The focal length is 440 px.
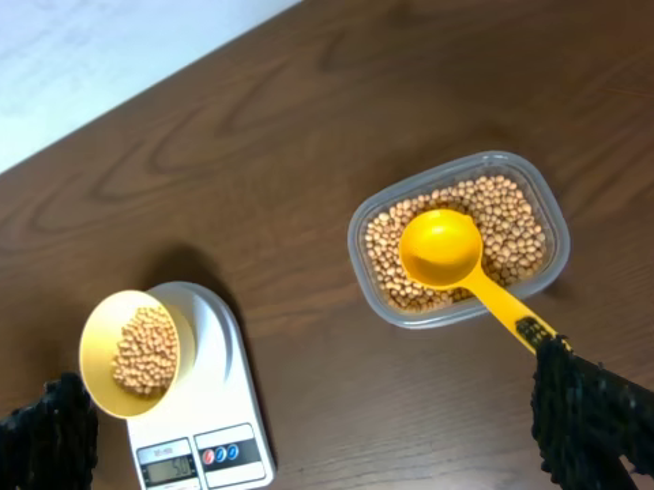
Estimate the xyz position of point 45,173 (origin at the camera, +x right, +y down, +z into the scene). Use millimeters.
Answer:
(-390, -99, 584)

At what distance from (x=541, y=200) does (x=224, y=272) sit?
0.317 meters

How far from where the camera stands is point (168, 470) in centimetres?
45.0

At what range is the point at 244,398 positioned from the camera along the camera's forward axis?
1.429 ft

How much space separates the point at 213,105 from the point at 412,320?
13.79 inches

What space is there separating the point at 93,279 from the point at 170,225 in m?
0.128

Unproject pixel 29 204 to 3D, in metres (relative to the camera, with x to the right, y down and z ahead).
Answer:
(-0.415, -0.056, 0.585)

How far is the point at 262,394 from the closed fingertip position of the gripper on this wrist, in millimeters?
383

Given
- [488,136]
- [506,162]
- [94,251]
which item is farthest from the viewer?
[94,251]

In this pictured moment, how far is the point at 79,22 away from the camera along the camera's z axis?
431mm

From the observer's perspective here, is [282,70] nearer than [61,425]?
No

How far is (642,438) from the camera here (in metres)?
0.067

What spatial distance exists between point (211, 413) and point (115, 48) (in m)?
0.412

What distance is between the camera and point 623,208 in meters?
0.394

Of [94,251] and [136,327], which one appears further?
[94,251]

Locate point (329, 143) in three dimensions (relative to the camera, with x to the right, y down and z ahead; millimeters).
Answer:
(1, -109, 476)

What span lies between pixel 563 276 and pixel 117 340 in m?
0.434

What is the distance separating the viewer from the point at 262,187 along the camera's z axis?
0.489 meters

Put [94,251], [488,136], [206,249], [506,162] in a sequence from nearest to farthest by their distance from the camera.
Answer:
[506,162] → [488,136] → [206,249] → [94,251]

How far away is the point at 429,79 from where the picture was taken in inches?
18.03

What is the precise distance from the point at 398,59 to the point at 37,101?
0.424 meters

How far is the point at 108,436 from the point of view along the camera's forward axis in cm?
49.3

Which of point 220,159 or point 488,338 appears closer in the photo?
point 488,338

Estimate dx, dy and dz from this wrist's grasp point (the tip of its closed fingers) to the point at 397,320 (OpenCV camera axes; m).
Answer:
(0.062, 0.026, 0.263)

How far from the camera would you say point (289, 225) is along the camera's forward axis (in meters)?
0.474

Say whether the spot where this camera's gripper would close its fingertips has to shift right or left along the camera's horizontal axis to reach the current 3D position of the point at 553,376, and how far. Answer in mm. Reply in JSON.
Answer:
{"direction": "right", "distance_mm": 50}

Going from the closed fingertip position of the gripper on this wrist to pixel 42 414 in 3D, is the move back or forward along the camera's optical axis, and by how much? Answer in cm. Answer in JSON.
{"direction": "back", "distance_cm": 2.2}
